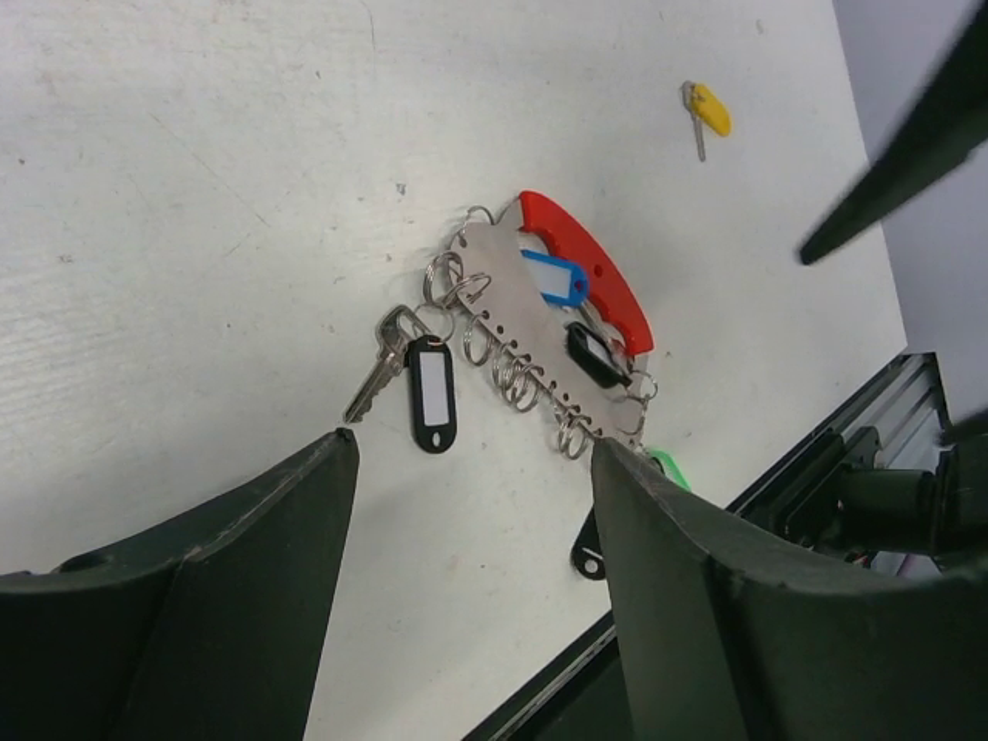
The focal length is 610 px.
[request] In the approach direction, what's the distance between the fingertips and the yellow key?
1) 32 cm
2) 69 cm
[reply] 1
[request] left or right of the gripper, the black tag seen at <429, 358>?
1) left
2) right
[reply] 1
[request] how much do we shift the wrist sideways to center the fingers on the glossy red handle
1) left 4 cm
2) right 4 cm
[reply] 2
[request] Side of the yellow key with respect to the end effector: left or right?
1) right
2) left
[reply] 1
